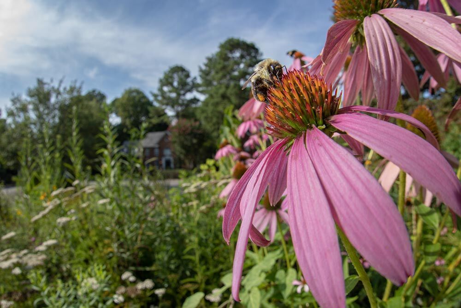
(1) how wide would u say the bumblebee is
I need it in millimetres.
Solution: 10
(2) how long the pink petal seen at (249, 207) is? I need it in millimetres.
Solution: 42
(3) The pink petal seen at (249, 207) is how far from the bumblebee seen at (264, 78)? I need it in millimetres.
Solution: 74
